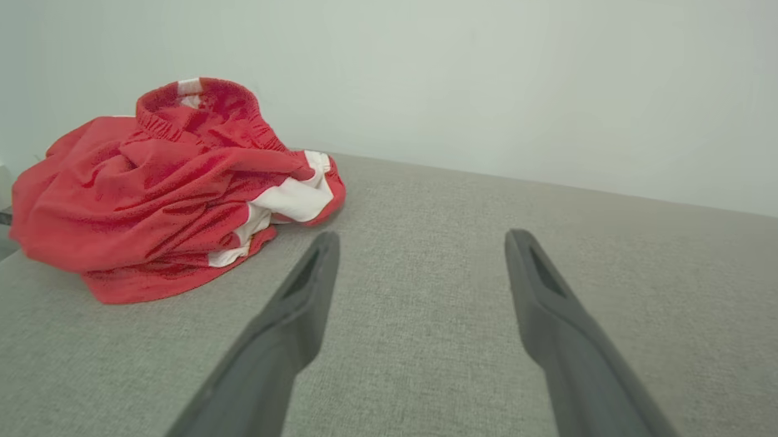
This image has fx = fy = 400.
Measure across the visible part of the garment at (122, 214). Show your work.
Actual size ~ 18.7 cm
Opposite edges: (37, 259), (275, 135)
Size in pixels = sqrt((275 - 37)**2 + (259 - 135)**2) = 268 px
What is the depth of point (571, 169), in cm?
65.7
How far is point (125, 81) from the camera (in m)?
0.671
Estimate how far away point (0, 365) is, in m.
0.216
